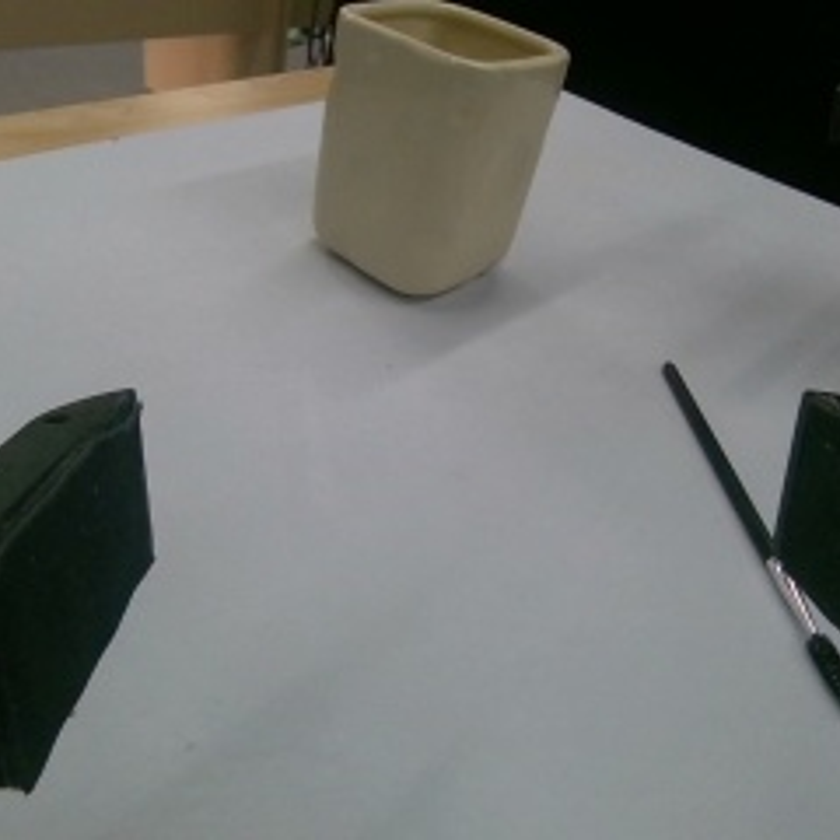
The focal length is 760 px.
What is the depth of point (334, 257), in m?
0.374
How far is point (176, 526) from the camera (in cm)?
23.4
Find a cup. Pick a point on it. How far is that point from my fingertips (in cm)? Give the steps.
Where the fingertips would meet: pixel (452, 433), depth: about 11.2 cm
Cup: pixel (449, 78), depth: about 28.8 cm
Forward = object depth - fingertip depth = 28.8 - 11.2 = 17.6 cm
Right of the fingertips: about 1.5 cm
Down from the fingertips: about -13.2 cm
Total distance = sqrt(forward^2 + right^2 + down^2) = sqrt(17.6^2 + 1.5^2 + (-13.2)^2) = 22.1 cm
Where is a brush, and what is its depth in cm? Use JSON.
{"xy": [834, 673], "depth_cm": 22.9}
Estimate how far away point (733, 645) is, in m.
0.238
